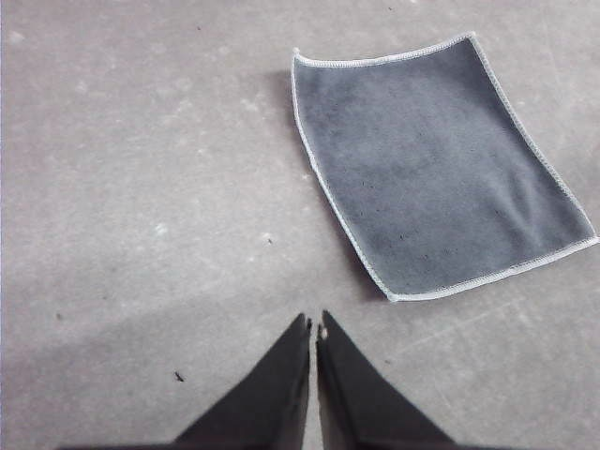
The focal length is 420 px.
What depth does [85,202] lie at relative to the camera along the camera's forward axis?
0.318 meters

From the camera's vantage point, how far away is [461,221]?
0.364m

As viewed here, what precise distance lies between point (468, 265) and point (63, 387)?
0.295 metres

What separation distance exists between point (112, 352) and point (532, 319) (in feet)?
1.003

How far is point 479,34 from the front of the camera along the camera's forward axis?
0.517 metres

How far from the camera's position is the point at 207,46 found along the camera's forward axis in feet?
1.384

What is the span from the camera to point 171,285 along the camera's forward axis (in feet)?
0.980

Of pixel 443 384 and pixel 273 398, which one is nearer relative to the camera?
pixel 273 398

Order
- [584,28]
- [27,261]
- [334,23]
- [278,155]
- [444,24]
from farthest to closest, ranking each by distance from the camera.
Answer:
[584,28] > [444,24] > [334,23] > [278,155] > [27,261]

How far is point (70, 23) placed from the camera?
40.4cm

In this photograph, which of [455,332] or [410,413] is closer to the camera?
[410,413]

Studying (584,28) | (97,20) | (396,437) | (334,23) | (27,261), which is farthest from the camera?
(584,28)

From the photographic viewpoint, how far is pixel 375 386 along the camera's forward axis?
0.086m

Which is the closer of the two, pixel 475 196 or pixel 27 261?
pixel 27 261

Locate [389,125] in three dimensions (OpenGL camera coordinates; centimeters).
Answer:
(7.5, 9.6, -41.1)

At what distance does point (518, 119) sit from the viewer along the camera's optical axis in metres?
0.452

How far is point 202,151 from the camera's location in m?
0.359

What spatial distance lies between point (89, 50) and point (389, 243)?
322mm

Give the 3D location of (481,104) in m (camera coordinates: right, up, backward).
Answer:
(0.178, 0.126, -0.450)

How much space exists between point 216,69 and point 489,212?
28.5 cm

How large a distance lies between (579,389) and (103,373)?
13.06 inches

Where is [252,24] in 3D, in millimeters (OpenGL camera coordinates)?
(-63, 210, -450)

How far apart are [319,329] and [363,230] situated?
23.3 centimetres
